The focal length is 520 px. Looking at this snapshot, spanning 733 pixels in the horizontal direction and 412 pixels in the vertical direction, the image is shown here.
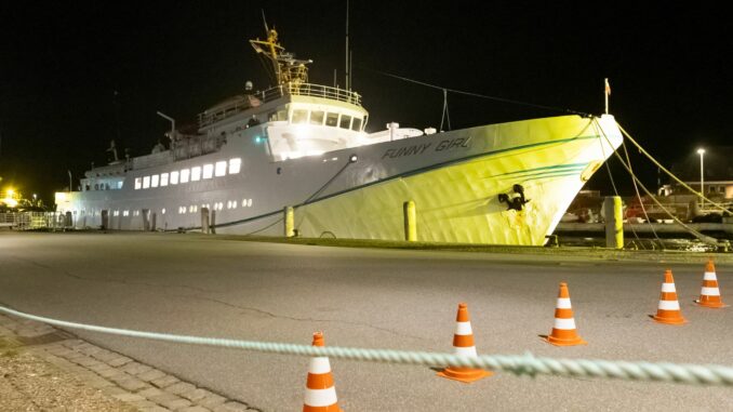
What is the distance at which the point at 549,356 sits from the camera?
431cm

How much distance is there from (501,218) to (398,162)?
3.56m

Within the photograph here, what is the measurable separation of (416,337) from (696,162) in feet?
215

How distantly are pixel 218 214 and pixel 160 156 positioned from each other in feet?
35.4

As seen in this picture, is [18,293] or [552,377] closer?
[552,377]

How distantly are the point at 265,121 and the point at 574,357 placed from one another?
1996cm

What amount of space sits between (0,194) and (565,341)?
79330 millimetres

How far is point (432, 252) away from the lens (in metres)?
13.5

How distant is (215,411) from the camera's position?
11.1 feet

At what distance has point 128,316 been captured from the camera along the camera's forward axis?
6.44 meters

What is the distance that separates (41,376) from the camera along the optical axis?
3.99 m

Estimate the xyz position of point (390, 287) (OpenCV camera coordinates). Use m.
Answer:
(0.38, 1.28, 8.22)

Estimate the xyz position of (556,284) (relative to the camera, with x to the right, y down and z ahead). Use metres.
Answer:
(2.97, 1.23, 8.13)

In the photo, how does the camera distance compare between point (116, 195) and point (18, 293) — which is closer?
point (18, 293)

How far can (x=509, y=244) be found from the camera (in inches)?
566

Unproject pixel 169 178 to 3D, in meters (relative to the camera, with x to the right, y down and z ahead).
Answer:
(-11.35, -1.55, 29.89)

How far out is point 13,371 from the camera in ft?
13.4

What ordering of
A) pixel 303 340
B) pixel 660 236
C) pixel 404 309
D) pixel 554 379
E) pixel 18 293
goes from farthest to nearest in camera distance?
pixel 660 236, pixel 18 293, pixel 404 309, pixel 303 340, pixel 554 379

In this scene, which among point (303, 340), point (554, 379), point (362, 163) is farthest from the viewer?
point (362, 163)

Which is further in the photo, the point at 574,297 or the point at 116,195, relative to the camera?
the point at 116,195

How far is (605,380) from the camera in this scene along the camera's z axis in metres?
3.80

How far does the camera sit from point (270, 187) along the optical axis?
20609mm

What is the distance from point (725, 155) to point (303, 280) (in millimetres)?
65109
